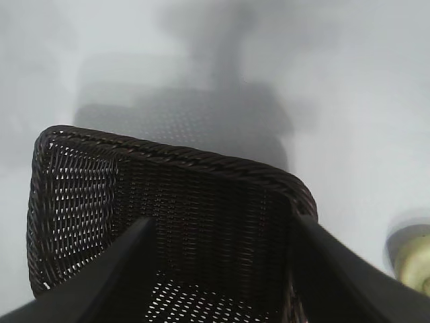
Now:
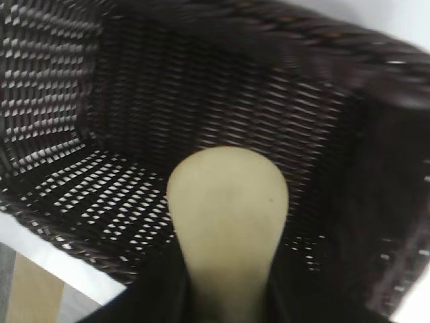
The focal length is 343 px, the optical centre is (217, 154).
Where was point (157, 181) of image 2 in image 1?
[161, 276]
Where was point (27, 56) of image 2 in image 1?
[68, 198]
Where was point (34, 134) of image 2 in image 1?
[74, 251]
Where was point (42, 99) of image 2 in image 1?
[79, 225]
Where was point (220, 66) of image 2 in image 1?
[194, 183]
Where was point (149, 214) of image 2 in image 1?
[155, 302]
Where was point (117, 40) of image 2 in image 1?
[128, 176]
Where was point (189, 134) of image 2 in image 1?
[181, 234]
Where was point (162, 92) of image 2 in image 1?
[159, 206]
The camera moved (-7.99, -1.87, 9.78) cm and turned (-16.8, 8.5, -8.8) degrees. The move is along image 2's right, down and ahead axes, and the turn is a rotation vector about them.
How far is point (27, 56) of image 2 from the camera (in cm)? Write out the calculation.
Match in image 1: (68, 198)
Lens distortion: small
Without the rotation = (68, 198) rotated by (16.8, -8.5, 8.8) degrees = (2, 66)
Shift in x = 2 - 27 = -25 px
Pixels from centre = 2 - 217 = -215 px
Depth = (focal length * move right - pixels from centre * move ahead) / shift = (343 * (-7.99) - (-215) * 9.78) / (-25) = (-2740.57 - (-2102.7)) / (-25) = -637.87 / (-25) = 25.5 cm
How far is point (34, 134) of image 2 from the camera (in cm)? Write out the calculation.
Match in image 1: (74, 251)
Lens distortion: small
Without the rotation = (74, 251) rotated by (16.8, -8.5, 8.8) degrees = (9, 124)
Shift in x = 9 - 34 = -25 px
Pixels from centre = 9 - 217 = -208 px
Depth = (focal length * move right - pixels from centre * move ahead) / shift = (343 * (-7.99) - (-208) * 9.78) / (-25) = (-2740.57 - (-2034.24)) / (-25) = -706.33 / (-25) = 28.3 cm
